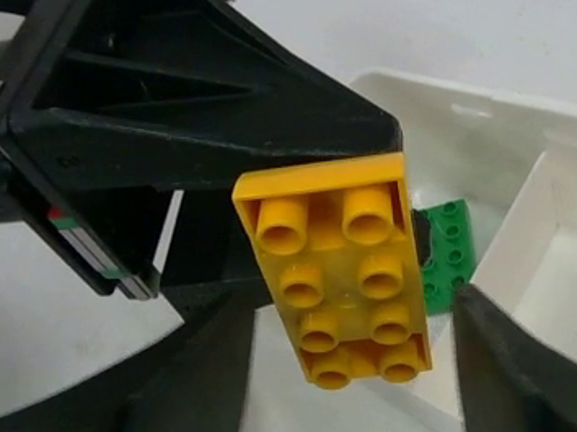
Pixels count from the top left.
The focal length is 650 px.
Which direction of camera yaw, left or right, would bring the green lego at (449, 269) closer to the middle of the image? -> right
Switching this landscape shot to portrait by rotating it 90 degrees to the left, is the green lego at (449, 269) below or above the yellow brick at (330, 230)? -> above
